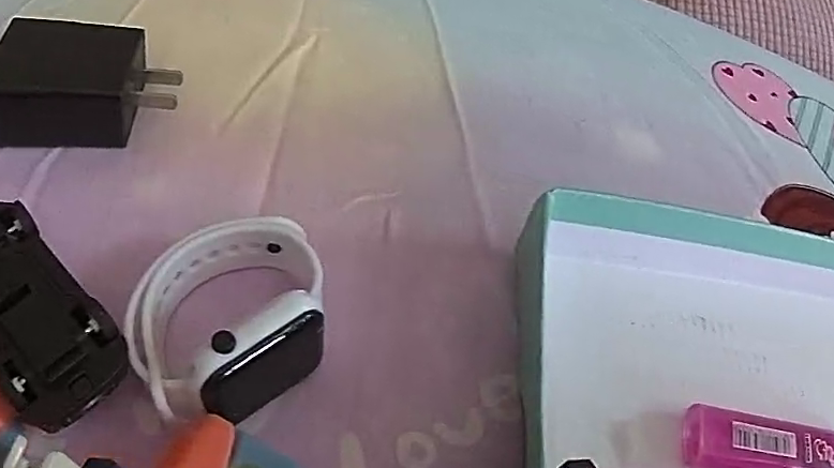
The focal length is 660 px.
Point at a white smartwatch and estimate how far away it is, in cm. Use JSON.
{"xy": [251, 360], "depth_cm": 15.3}
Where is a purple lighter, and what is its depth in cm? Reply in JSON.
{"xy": [740, 441], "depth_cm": 16.4}
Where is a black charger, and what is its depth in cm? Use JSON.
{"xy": [55, 84], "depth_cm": 19.0}
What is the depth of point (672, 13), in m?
0.303
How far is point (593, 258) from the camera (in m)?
0.201
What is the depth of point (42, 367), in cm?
14.9
